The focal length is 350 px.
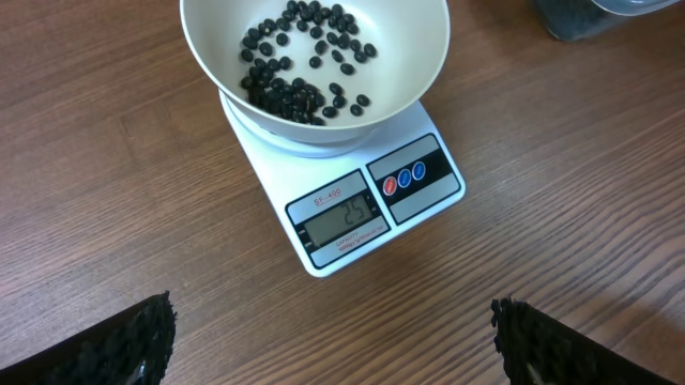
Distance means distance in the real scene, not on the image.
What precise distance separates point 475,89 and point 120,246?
1.116 feet

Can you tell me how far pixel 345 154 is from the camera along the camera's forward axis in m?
0.28

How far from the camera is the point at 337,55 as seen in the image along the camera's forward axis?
276 millimetres

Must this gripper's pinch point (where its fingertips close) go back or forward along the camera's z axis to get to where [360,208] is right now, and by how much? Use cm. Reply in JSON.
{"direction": "forward", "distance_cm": 17.9}

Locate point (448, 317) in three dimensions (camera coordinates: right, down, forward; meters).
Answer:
(0.086, 0.102, 0.284)

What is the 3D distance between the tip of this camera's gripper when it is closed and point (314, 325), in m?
0.19

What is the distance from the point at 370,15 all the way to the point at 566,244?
268mm

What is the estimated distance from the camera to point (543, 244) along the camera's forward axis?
31.2cm

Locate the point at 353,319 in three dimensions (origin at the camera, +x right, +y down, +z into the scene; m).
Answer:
(0.008, 0.099, 0.273)

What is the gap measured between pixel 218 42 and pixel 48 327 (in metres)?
0.23

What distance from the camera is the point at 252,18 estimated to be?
27.1 centimetres

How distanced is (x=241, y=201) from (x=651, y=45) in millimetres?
478

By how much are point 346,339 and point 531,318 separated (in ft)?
0.68

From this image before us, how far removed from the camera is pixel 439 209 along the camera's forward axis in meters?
0.29

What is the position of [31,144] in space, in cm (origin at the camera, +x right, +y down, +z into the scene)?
(-24.3, -3.8, 26.8)

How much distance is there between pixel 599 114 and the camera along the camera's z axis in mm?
356

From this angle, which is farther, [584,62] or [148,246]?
[584,62]

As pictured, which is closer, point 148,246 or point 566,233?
point 148,246

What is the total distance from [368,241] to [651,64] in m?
0.39

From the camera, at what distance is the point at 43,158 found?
267 millimetres

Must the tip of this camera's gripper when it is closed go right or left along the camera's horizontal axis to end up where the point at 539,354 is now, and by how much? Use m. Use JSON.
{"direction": "right", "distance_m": 0.047}

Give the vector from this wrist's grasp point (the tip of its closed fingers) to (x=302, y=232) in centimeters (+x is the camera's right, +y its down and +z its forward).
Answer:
(-3.0, -0.4, 16.8)

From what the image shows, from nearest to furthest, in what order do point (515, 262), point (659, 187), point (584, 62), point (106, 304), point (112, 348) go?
point (112, 348), point (106, 304), point (515, 262), point (659, 187), point (584, 62)

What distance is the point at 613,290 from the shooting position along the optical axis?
1.025 feet

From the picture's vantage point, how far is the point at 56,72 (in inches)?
11.18

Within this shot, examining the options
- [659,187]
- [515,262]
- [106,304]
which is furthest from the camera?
[659,187]
